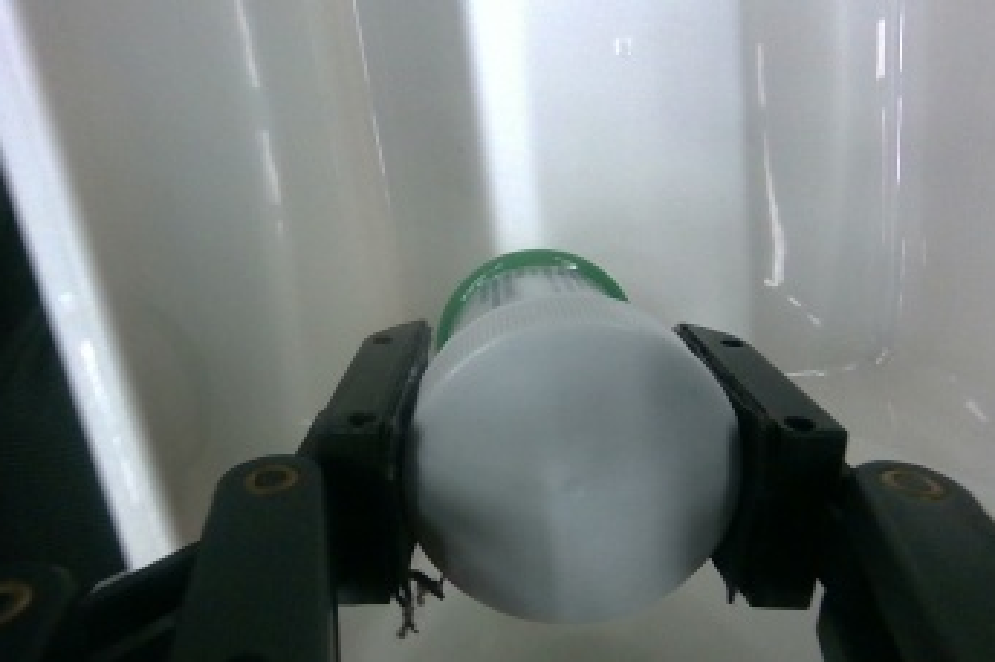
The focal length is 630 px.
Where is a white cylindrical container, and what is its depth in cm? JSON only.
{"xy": [571, 469], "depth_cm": 7.8}
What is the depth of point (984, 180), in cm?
18.3
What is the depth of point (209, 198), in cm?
19.2
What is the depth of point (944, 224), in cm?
18.7
